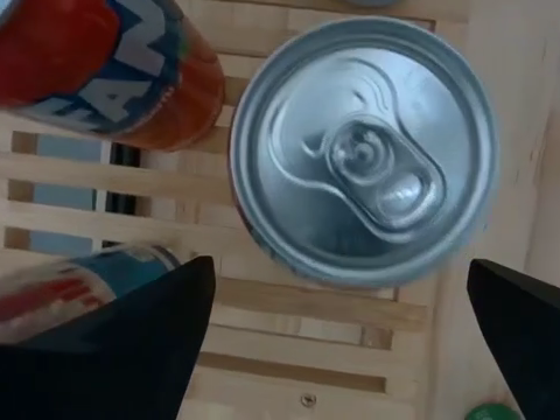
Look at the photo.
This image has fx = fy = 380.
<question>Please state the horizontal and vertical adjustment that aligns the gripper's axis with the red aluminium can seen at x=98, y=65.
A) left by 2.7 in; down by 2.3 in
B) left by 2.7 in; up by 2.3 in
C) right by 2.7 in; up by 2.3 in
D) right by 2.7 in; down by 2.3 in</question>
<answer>B</answer>
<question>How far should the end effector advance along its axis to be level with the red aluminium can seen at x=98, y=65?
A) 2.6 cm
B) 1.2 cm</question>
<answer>B</answer>
